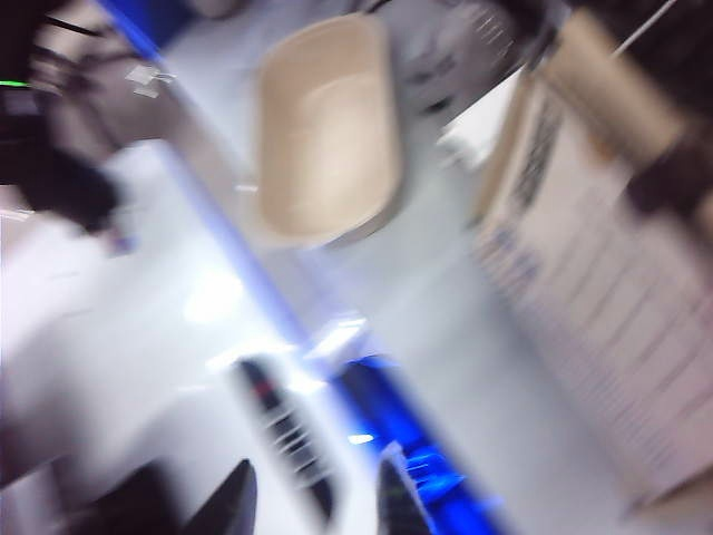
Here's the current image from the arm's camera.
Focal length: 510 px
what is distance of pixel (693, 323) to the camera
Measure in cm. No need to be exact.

Approximately 19 centimetres

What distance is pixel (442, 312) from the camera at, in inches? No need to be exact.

Approximately 13 inches

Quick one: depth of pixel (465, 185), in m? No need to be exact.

Approximately 0.36 metres

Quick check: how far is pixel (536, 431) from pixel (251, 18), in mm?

Approximately 461 millimetres

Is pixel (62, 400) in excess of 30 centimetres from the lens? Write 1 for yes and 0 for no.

1

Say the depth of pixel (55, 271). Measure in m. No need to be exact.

Approximately 0.50 metres

